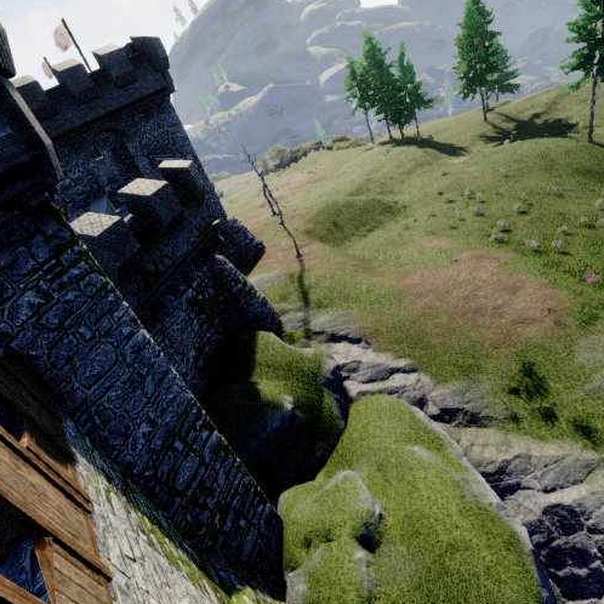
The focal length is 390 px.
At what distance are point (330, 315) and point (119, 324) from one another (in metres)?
14.2

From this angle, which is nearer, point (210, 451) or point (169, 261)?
point (210, 451)

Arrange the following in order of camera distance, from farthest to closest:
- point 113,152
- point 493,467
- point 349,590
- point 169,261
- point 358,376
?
point 113,152 > point 358,376 > point 169,261 > point 493,467 > point 349,590

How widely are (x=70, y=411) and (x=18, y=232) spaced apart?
333cm

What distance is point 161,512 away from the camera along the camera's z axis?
846 centimetres

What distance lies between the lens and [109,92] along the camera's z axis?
69.8 feet

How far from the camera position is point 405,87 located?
44.4m

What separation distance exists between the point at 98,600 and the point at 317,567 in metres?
9.08

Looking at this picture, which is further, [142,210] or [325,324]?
[325,324]

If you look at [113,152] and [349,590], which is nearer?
[349,590]

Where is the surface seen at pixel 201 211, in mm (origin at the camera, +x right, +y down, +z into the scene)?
(-4800, -4340, 17954)

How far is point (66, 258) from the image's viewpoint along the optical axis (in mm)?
7019

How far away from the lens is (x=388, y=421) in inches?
586

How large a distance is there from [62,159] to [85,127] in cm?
226

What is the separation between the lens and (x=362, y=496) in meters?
12.1

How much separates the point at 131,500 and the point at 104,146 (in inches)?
1182

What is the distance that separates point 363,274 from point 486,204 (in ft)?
38.9

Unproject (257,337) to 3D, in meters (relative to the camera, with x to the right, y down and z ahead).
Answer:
(-2.22, 1.69, 19.00)

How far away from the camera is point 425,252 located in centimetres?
2418

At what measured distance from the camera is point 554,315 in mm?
16429

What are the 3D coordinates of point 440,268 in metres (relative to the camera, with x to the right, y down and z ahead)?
(7.61, -1.93, 21.99)

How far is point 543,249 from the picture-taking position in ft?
69.5

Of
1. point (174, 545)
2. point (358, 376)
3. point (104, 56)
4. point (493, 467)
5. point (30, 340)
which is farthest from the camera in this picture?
point (104, 56)
